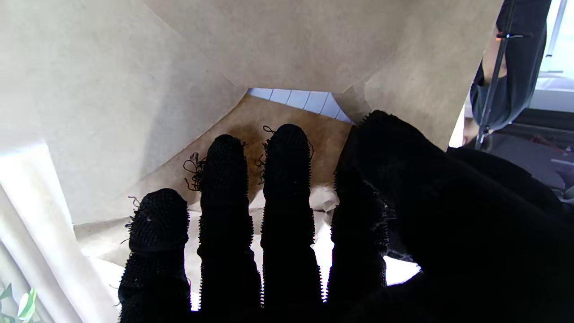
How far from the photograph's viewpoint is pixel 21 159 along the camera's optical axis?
356 mm

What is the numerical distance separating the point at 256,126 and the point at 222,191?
0.036 m

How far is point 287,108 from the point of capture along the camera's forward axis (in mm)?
121

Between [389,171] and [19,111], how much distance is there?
0.490 m

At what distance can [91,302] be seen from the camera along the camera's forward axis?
1.444ft

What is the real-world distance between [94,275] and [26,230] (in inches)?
5.06

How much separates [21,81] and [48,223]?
22.0 centimetres

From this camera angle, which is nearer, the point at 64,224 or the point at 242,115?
the point at 242,115

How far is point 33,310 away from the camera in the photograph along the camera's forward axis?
40.7 centimetres

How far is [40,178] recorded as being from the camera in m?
0.374

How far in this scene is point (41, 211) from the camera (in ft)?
1.261

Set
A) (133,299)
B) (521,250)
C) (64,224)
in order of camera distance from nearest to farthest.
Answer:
(521,250), (133,299), (64,224)

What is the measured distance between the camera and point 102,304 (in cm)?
44.8

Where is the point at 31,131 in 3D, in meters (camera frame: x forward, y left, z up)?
(0.350, 0.366, 0.043)

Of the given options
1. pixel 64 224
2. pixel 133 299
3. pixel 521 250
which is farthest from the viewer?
pixel 64 224

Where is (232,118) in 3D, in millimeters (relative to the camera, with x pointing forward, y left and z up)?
(117, 24, 20)

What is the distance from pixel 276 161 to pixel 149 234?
5.7cm

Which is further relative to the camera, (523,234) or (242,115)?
(242,115)

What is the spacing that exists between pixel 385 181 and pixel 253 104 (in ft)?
0.233

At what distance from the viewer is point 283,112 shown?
12.0 cm

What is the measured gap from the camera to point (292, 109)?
12.2cm

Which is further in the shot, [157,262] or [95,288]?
[95,288]

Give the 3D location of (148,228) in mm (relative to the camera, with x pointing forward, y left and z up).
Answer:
(95, 52, -26)
